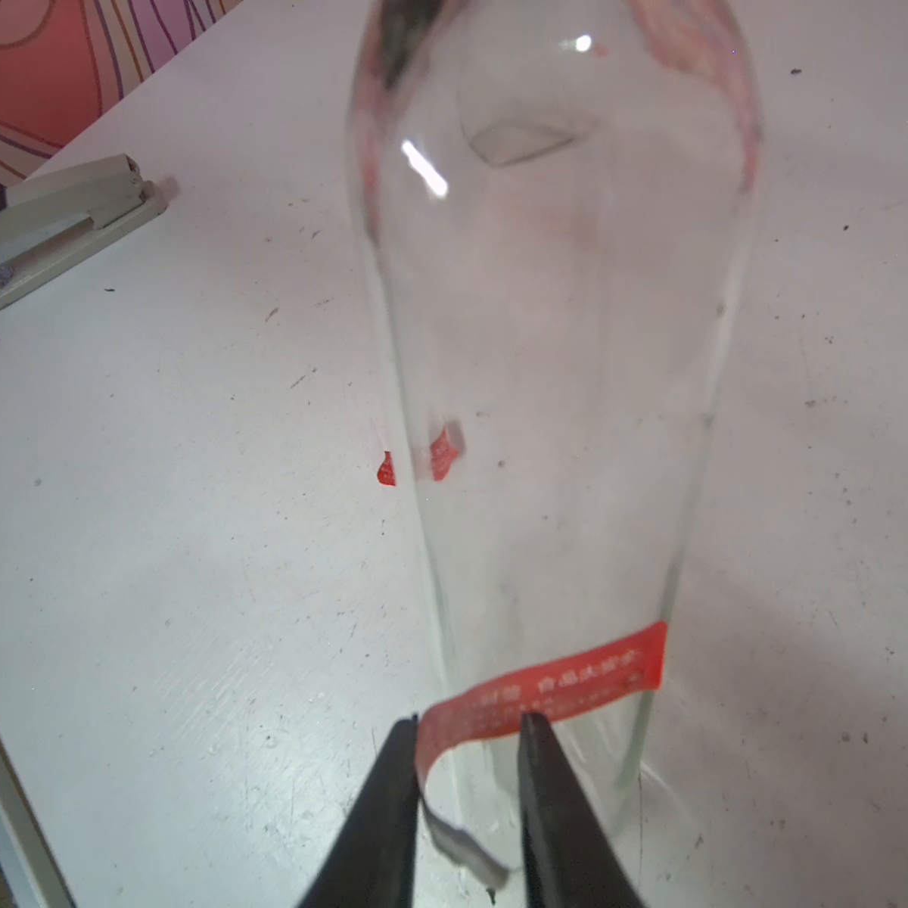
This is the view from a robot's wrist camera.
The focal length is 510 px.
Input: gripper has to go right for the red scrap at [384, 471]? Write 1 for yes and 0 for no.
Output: 0
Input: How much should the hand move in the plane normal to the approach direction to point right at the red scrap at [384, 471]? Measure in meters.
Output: Shift 0.047 m to the left and 0.037 m down.
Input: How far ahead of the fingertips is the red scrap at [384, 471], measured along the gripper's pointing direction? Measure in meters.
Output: Looks like 0.166 m.
